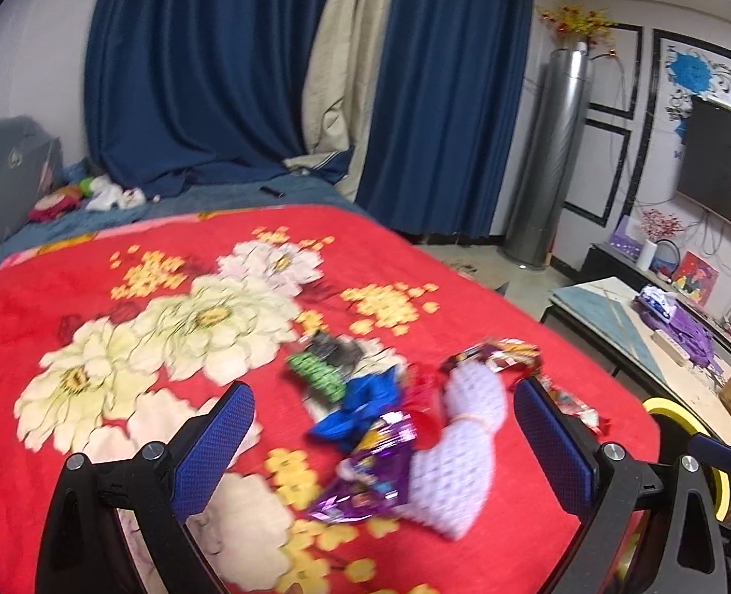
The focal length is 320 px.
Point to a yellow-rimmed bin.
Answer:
[691, 445]

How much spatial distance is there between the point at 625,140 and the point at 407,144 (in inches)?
66.29

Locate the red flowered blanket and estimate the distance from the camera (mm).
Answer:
(121, 331), 243 mm

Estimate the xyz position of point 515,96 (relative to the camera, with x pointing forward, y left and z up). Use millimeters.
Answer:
(1752, -1042, 1427)

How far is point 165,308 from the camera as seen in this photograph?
28.4 cm

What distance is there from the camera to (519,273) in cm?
214.2

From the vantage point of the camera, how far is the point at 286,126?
1416 mm

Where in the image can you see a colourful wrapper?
(493, 354)

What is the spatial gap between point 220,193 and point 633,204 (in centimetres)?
255.8

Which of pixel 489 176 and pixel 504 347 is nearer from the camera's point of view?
pixel 504 347

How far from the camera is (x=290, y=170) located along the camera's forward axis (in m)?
1.45

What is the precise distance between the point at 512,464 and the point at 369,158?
72.05 inches

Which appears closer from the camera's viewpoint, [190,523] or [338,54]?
[190,523]

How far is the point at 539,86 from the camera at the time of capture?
1844 mm

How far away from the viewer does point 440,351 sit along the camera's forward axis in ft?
1.03

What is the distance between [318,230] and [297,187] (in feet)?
2.66

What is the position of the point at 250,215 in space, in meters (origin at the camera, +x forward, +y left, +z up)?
(0.543, 0.210, 0.147)

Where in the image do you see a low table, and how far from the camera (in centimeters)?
(638, 338), 70.8 centimeters

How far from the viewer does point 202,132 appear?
124.0 cm

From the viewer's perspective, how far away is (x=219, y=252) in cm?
41.0

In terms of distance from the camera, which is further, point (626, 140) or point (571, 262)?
point (571, 262)

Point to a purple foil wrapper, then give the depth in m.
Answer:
[370, 481], 0.146 m

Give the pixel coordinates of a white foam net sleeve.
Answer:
(458, 450)
